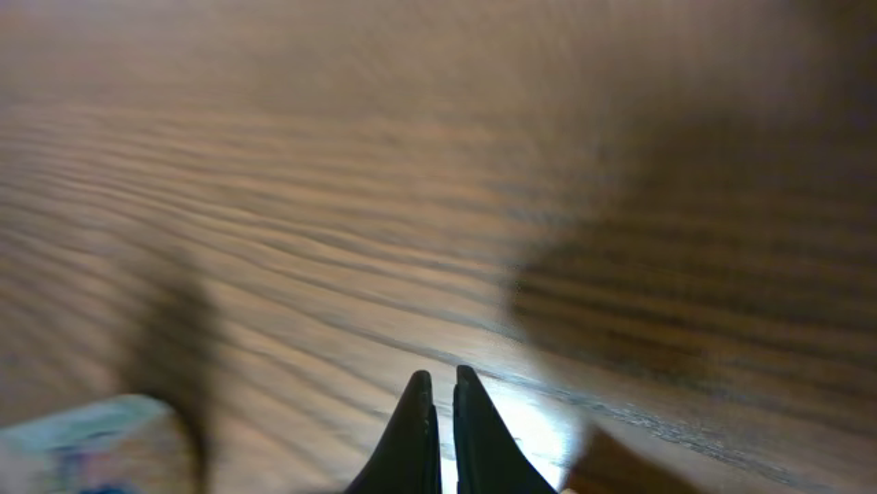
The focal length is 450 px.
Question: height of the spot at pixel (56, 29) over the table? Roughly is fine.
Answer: 0 inches

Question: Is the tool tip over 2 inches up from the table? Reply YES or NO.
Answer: NO

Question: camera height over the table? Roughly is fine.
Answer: 5 inches

